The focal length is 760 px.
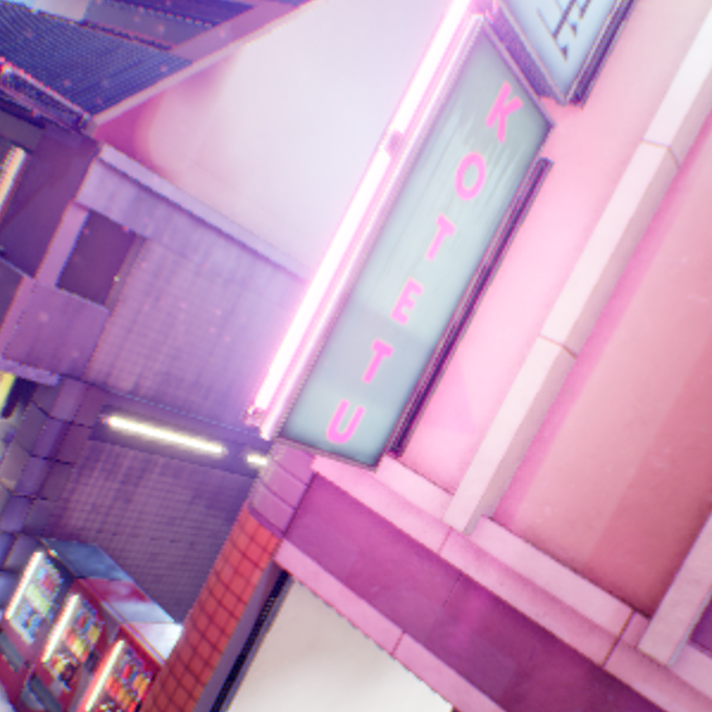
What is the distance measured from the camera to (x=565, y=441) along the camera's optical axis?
20.2ft

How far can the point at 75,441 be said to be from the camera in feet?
36.9

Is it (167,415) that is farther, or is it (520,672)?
(167,415)

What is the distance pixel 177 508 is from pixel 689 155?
9.72m

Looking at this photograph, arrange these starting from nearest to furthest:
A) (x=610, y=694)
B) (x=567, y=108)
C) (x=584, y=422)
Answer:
1. (x=610, y=694)
2. (x=584, y=422)
3. (x=567, y=108)

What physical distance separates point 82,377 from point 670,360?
26.7ft

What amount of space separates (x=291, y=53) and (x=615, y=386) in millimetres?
7619

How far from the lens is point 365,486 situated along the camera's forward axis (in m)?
7.19

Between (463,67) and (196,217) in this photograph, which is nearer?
(463,67)

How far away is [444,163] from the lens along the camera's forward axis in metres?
6.08

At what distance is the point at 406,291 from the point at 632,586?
116 inches

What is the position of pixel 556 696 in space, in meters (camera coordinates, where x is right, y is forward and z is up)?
(1.59, 5.55, -2.71)

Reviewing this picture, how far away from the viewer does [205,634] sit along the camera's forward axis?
26.1ft

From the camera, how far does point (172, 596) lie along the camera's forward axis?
534 inches

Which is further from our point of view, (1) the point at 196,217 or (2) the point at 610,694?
(1) the point at 196,217

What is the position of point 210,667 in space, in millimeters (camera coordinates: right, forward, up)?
(-1479, 7769, -3260)

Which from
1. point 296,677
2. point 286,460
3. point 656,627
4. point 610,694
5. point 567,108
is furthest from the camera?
point 296,677

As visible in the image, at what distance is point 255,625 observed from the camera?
312 inches

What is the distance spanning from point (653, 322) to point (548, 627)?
2609 millimetres

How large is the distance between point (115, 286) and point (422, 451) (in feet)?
19.6

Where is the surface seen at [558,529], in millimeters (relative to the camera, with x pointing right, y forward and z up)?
(1673, 5953, -1438)

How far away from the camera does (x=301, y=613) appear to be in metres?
8.40

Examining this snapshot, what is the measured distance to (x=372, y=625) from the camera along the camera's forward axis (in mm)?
6797
